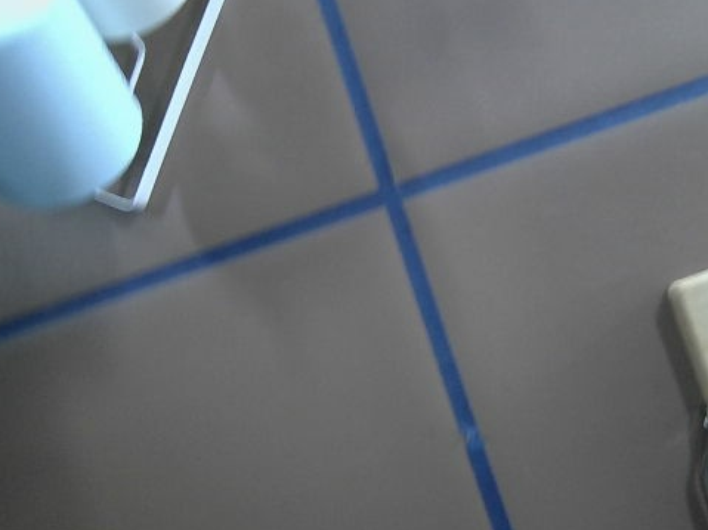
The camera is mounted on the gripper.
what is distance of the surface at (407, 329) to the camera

Approximately 14.6in.

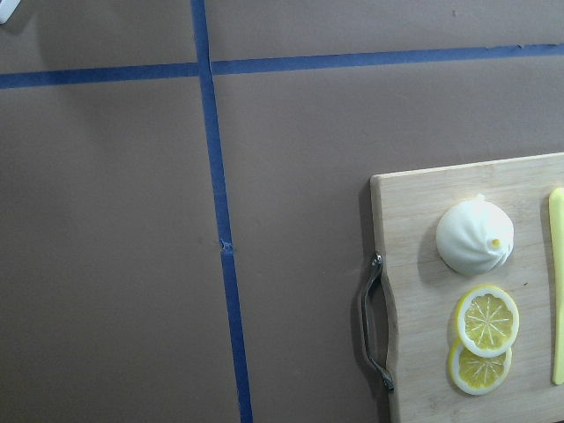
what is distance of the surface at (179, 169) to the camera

Approximately 12.1in.

